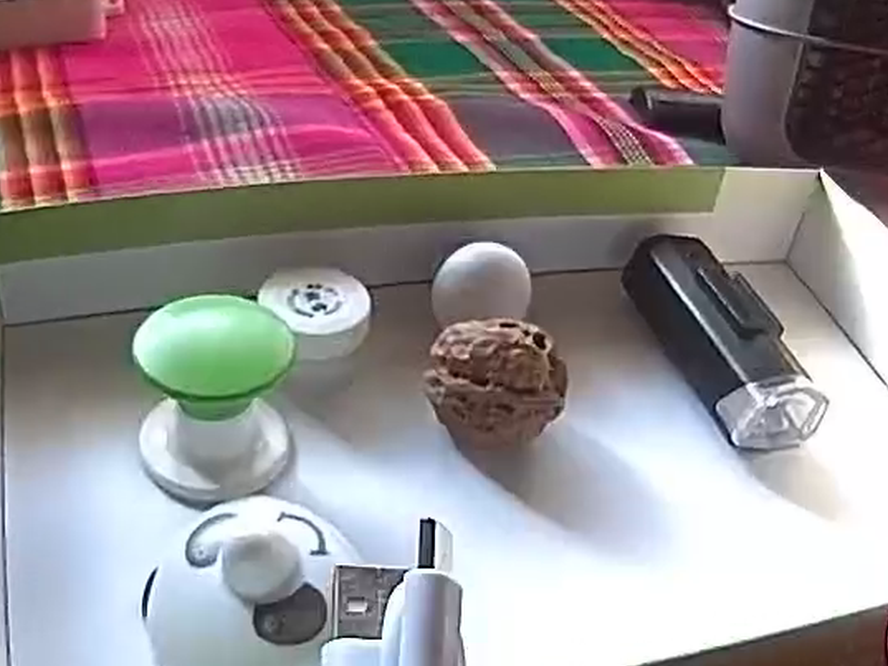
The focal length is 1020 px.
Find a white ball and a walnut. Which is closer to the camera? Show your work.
White ball: pixel (486, 275), depth ≈ 24.3 cm
Walnut: pixel (496, 372), depth ≈ 21.7 cm
Comparison: 21.7 < 24.3
Closer to the camera: walnut
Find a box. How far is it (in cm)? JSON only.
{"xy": [652, 582], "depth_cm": 21.2}
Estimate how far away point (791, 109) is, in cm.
31.4
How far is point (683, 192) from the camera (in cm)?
27.3
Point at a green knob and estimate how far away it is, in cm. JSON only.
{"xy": [202, 351], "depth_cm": 20.1}
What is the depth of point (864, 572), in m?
0.220
